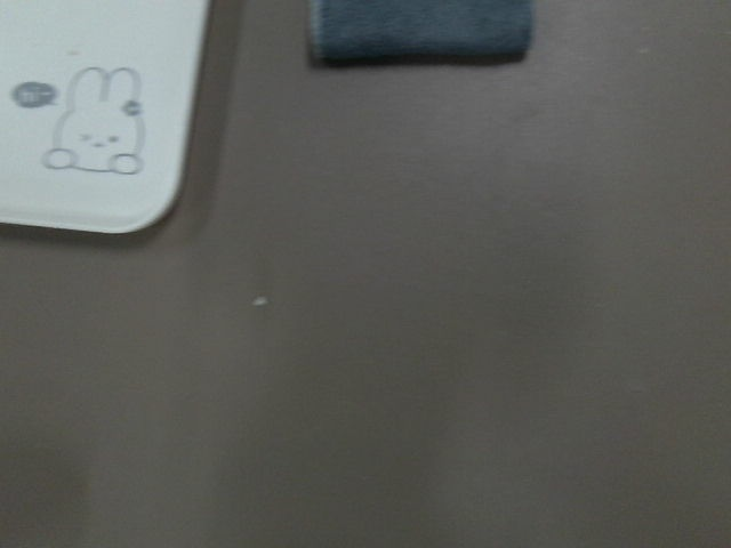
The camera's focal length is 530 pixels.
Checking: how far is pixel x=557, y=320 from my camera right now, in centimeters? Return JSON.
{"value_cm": 28.0}
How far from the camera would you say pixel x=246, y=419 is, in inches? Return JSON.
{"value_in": 11.4}
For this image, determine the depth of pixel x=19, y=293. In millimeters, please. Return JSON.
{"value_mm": 309}
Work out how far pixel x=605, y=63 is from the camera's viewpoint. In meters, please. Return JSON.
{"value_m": 0.288}
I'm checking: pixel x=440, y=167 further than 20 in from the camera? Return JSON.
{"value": false}
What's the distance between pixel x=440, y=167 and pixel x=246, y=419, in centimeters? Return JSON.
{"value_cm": 17.6}
